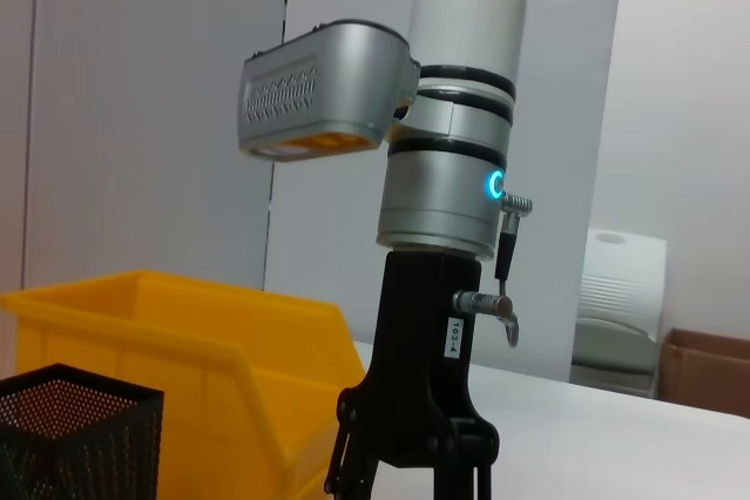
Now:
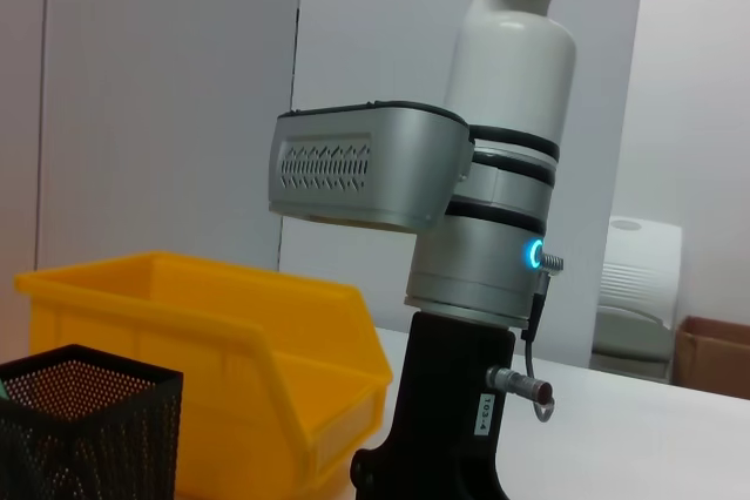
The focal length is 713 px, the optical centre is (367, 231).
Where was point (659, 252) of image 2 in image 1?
[642, 265]
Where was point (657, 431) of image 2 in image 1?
[632, 443]
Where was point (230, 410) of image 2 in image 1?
[211, 427]
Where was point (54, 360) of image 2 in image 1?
[39, 380]
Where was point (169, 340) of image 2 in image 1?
[152, 359]
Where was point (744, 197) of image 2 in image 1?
[726, 210]
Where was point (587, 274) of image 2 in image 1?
[565, 289]
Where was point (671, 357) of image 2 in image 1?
[657, 369]
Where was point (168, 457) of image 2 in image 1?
[149, 473]
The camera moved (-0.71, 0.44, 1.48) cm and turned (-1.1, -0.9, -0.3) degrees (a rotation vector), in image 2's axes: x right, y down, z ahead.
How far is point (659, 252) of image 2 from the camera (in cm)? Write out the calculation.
In image 1: (642, 265)
Lens distortion: small
Corrected for the turn = (642, 265) rotated by (1.1, 0.9, 0.3) degrees = (655, 253)
Disparity in x = 655 - 659 = -4 px, too small to triangulate
Depth: about 274.5 cm
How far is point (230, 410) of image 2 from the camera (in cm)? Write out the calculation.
In image 1: (211, 427)
Lens distortion: small
Corrected for the turn = (211, 427) rotated by (1.1, 0.9, 0.3) degrees = (222, 411)
Disparity in x = 222 - 230 = -8 px, too small to triangulate
Depth: about 41.4 cm
